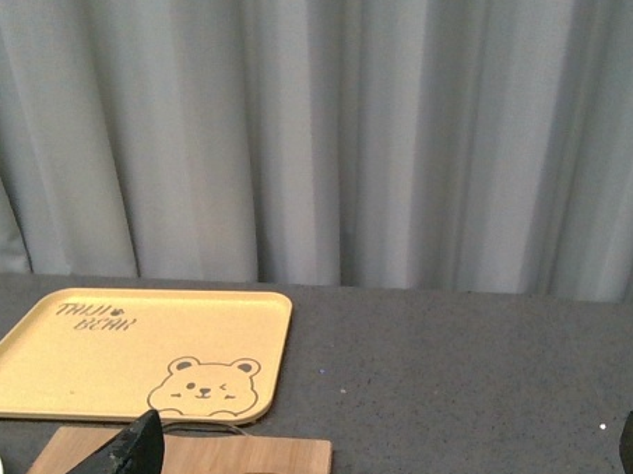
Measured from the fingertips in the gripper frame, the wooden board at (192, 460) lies 124 millimeters left, 266 millimeters down and 247 millimeters forward.
